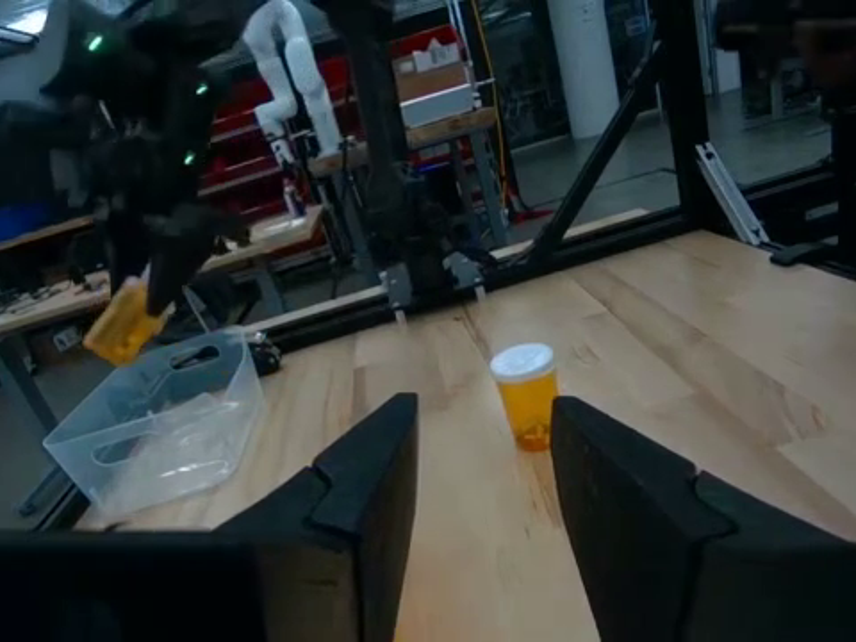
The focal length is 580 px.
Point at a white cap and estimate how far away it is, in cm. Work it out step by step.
Position in the image: (523, 362)
Endpoints: (491, 363), (553, 363)
Size in the image = 553 - 491 = 62 px
True size ≈ 4.5 cm
Distance = focal length × true size / size in the image = 580 × 4.5 / 62 = 42.1 cm
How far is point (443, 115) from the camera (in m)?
2.508
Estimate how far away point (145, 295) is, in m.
0.492
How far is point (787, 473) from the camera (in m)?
0.334
